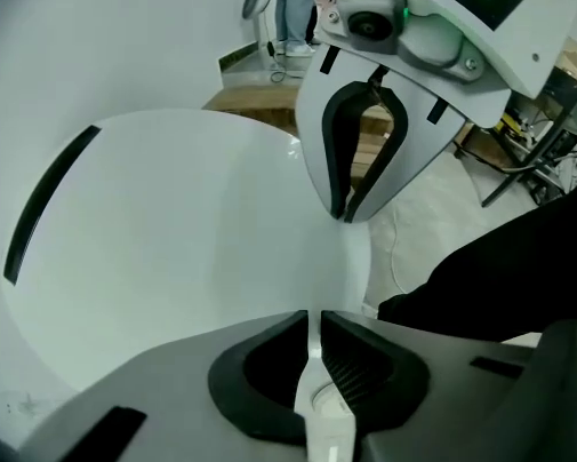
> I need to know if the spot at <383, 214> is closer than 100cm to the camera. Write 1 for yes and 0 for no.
1
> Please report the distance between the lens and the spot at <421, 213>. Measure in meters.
0.654m
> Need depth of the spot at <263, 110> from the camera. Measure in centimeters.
75.9cm
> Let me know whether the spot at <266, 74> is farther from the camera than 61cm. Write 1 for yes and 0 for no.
1
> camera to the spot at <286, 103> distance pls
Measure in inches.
30.0in
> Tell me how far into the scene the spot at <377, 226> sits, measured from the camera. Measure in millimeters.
643mm
